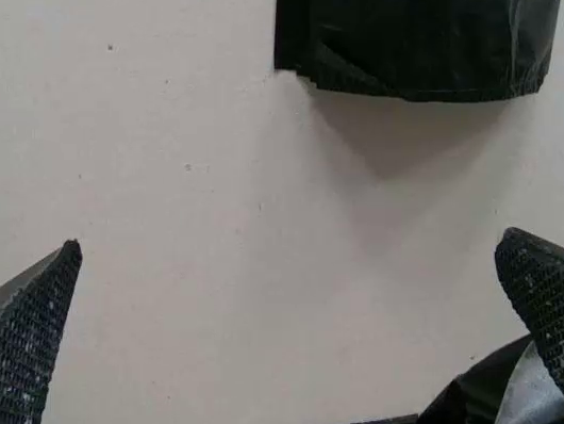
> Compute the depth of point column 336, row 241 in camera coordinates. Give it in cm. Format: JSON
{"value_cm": 59.7}
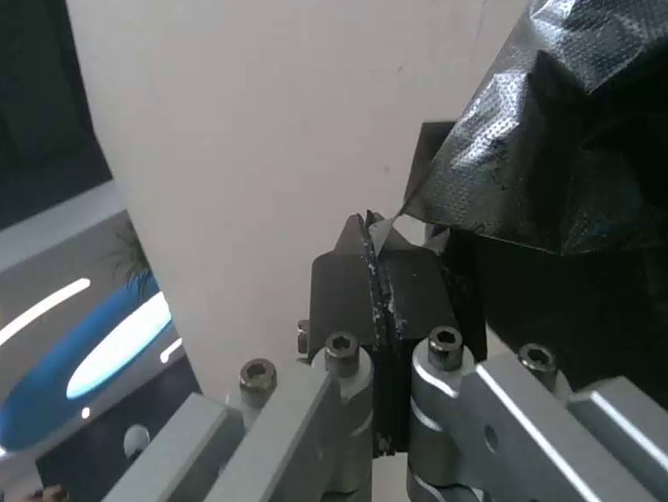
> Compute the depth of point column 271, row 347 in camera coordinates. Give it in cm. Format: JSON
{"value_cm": 83.1}
